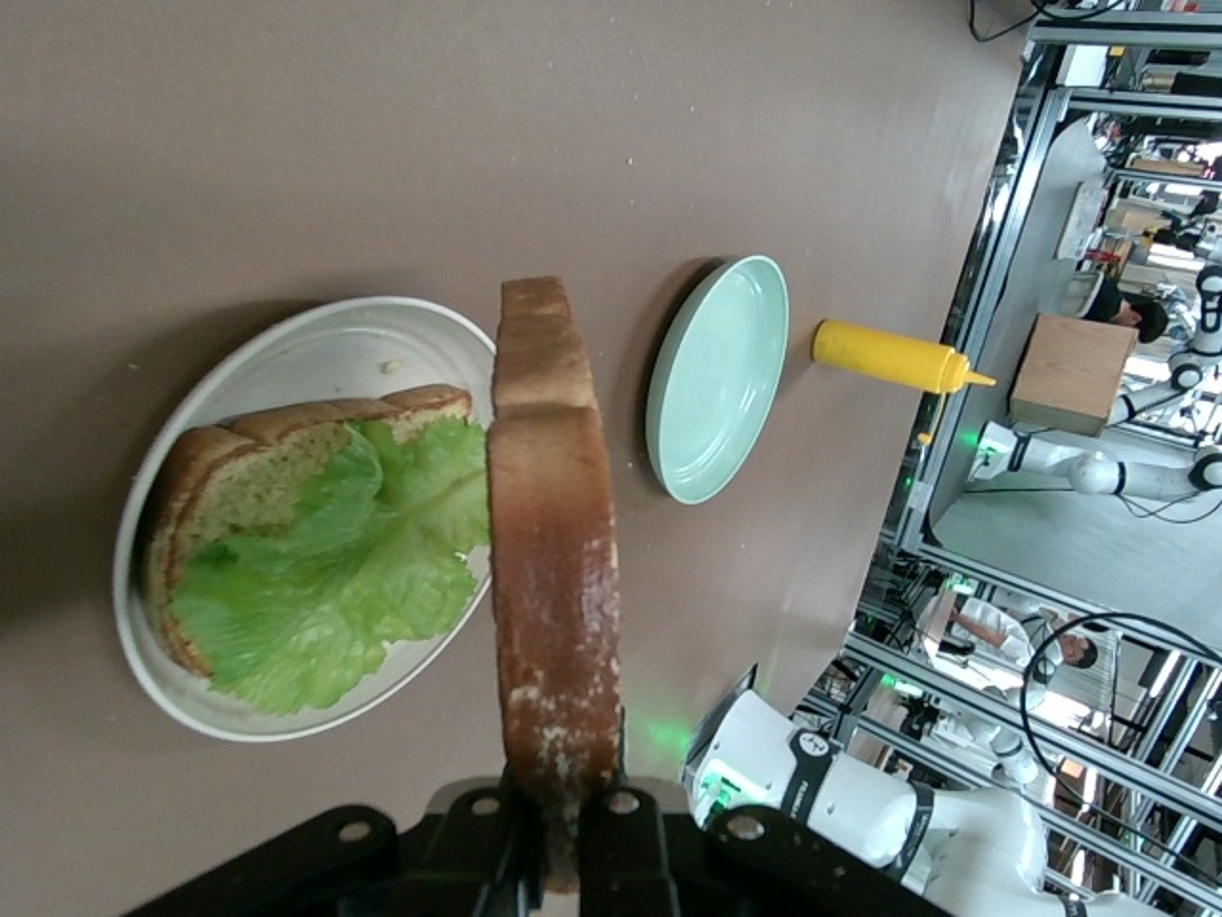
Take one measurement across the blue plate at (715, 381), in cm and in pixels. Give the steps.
Actual size: about 19.8 cm
Edge pixels: (676, 497), (756, 256)
Apparent size = sqrt((756 - 676)^2 + (497 - 256)^2) = 254 px
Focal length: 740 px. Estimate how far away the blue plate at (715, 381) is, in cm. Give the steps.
Distance = focal length * actual size / apparent size = 740 * 19.8 / 254 = 57.7 cm
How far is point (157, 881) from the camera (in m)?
0.326
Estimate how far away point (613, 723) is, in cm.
11.9
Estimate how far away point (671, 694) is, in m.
0.805
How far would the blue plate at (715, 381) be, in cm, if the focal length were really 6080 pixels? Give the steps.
Distance = focal length * actual size / apparent size = 6080 * 19.8 / 254 = 474.0 cm
